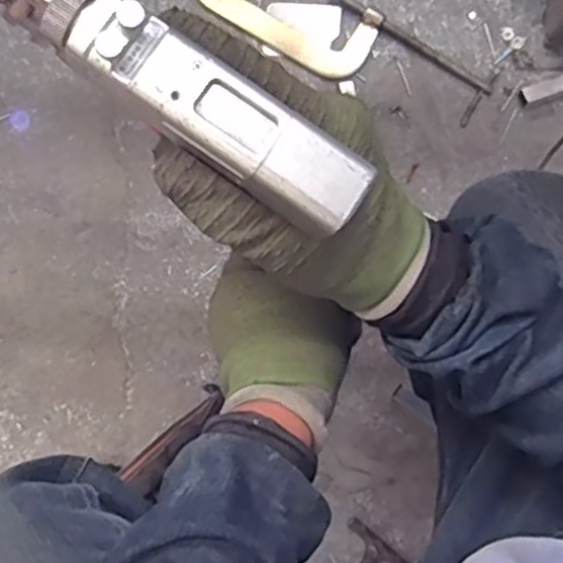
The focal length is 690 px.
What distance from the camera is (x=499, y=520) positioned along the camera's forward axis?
44.6 centimetres

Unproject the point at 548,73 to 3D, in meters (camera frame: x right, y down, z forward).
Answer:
(0.319, -0.252, 0.833)

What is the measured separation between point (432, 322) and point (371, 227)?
6.2 centimetres

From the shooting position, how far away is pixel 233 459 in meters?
0.347

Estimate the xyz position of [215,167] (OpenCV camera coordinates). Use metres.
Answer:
(-0.029, -0.050, 0.292)

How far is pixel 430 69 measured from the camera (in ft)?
2.727

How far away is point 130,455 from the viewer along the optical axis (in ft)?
2.618

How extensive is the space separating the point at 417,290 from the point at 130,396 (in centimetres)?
53.0

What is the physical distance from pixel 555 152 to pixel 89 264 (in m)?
0.572

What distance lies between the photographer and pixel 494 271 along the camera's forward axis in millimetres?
351

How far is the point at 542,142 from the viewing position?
83.1 cm

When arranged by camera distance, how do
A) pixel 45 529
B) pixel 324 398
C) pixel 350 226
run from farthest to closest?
pixel 324 398 > pixel 45 529 > pixel 350 226

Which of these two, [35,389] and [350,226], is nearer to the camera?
[350,226]

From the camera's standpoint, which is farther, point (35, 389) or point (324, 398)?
point (35, 389)

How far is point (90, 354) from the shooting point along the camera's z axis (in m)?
0.809

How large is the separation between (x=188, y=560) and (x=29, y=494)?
0.108 meters

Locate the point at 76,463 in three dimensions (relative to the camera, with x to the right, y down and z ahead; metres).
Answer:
(-0.131, 0.115, 0.441)

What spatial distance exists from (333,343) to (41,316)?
0.512 meters

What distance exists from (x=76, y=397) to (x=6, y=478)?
431mm

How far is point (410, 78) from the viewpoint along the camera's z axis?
834 mm

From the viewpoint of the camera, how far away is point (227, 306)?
1.389 feet

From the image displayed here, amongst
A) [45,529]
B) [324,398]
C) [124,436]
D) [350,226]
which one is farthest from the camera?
[124,436]
